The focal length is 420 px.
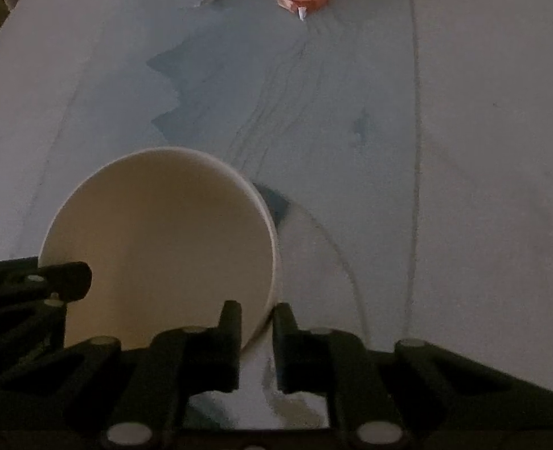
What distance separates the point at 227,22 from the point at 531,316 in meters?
0.341

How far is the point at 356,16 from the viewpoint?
337 millimetres

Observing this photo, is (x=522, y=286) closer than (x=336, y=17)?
Yes

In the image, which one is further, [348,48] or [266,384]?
[348,48]

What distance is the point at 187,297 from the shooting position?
0.612 feet

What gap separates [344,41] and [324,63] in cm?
3.0

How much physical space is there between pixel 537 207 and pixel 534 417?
9.99 inches

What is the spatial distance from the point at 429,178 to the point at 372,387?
9.17 inches

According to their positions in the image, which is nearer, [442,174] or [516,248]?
[516,248]

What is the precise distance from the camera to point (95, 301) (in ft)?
0.609

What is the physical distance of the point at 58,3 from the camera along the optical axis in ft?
1.328

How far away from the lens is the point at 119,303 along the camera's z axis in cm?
18.8

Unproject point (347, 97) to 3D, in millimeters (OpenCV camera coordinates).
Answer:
(54, -96, 308)

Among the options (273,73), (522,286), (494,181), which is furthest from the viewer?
(273,73)

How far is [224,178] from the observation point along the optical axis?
0.169 m

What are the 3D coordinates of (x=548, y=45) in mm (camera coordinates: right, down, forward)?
(254, -161, 307)

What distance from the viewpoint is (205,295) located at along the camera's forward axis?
0.604 feet

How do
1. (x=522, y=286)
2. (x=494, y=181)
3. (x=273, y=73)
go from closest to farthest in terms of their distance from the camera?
1. (x=522, y=286)
2. (x=494, y=181)
3. (x=273, y=73)

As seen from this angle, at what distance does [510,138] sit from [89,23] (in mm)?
413

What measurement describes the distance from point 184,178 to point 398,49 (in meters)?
0.234

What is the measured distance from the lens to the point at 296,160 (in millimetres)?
295

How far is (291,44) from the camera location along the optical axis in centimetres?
33.3

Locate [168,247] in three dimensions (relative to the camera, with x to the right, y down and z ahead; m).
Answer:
(-0.050, 0.010, 0.191)
